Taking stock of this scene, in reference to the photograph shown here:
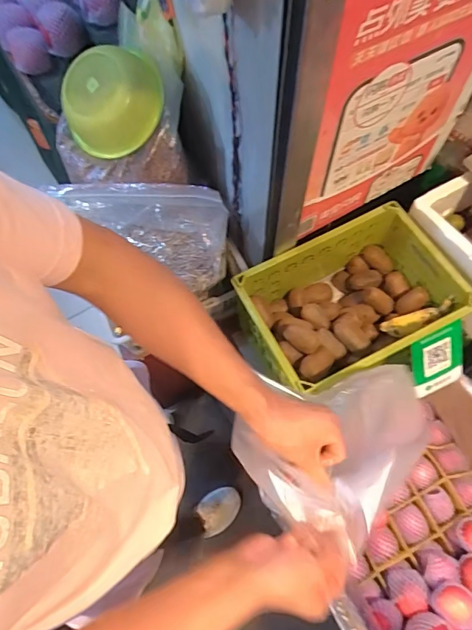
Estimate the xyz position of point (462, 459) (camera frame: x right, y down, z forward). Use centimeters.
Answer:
(56.5, 35.9, 105.7)

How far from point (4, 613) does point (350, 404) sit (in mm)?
513

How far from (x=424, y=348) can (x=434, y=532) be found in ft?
1.50

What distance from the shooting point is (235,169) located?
0.86 metres

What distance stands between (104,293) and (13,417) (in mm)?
161

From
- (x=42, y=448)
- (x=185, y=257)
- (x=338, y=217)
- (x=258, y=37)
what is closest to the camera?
(x=42, y=448)

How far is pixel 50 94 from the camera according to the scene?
1061mm

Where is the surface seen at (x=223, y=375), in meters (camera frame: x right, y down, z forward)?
(-0.014, 0.065, 0.456)

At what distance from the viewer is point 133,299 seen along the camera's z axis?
43.2 centimetres

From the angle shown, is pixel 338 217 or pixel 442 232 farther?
pixel 338 217

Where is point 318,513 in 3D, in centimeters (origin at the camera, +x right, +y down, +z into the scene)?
(8.9, 21.2, 45.4)

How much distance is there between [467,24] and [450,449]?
902 millimetres

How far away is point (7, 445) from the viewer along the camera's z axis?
0.29 m

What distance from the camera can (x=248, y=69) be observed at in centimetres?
64.2

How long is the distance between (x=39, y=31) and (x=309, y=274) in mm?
948

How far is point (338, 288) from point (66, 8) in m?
1.00

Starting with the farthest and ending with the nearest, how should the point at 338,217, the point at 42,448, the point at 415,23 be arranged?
the point at 338,217, the point at 415,23, the point at 42,448

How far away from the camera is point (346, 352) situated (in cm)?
92.2

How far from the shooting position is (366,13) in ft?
1.82

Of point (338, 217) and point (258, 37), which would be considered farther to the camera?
point (338, 217)

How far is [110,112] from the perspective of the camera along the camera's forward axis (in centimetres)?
82.4

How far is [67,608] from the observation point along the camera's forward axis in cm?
42.1

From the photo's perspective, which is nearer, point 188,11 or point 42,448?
point 42,448
